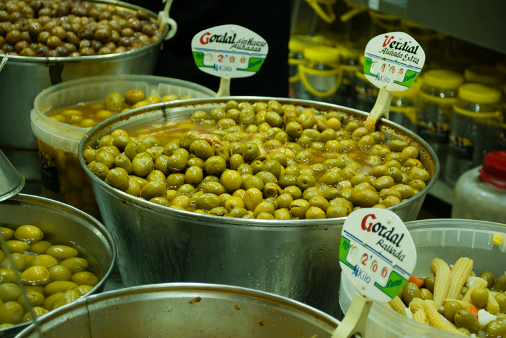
Report the depth value at the plastic sign holder at column 391, row 68. Report lengths in metres. Roughly is fine. Leave out the unit. -> 1.08
I'd like the distance from the camera to the stainless steel tub at column 231, row 237. Report lengths in metres. Roughly is fine. Leave out the unit. -> 0.84
What's the distance to the plastic tub at column 70, row 136 from the camera position? Report lengths in metres. Roughly is fine. Leave out the unit. -> 1.09
What's the distance from my viewpoint to the glass jar at column 437, row 109? Report lengths in metres. Roughly is fine. Leave out the unit. -> 1.61
Pixel column 458, row 240 is how far from the camera? Report lengths in metres. Roughly is fine. Leave out the unit. -> 0.94
Is the camera more than 0.9 m away from pixel column 299, row 20? -> yep
Tell me whether pixel column 192, row 228 is closer to the camera than pixel column 196, row 154. -> yep
